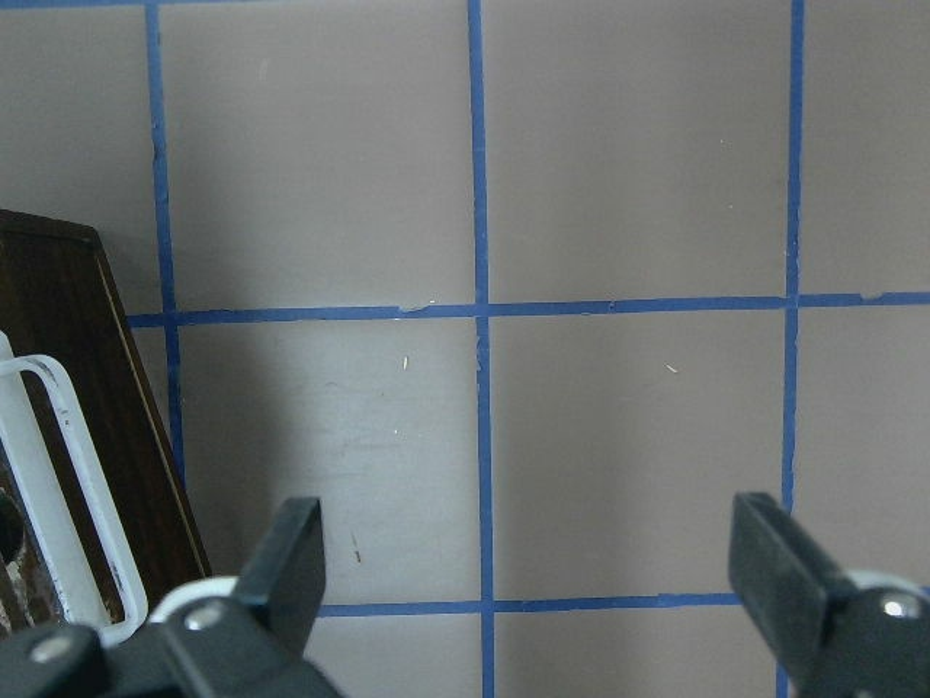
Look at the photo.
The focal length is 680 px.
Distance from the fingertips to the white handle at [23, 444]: 32.0 centimeters.
